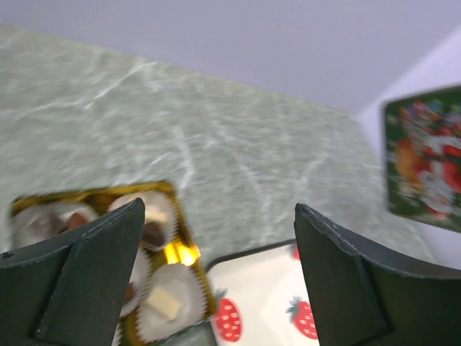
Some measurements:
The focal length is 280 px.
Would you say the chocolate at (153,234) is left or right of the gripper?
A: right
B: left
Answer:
B
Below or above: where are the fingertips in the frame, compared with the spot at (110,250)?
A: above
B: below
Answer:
A
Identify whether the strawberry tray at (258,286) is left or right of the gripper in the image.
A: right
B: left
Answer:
A
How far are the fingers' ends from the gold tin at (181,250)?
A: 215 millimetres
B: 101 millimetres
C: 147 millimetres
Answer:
A
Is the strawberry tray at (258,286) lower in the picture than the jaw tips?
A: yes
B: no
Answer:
A
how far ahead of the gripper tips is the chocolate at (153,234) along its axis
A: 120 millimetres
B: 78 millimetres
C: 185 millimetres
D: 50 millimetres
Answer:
B
